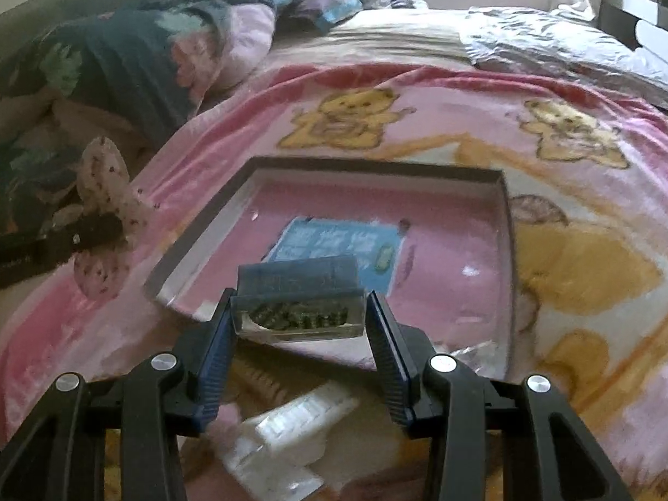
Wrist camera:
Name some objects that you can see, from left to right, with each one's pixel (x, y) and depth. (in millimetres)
1. white plastic package: [295, 432], 163 mm
2. blue card: [376, 247], 307 mm

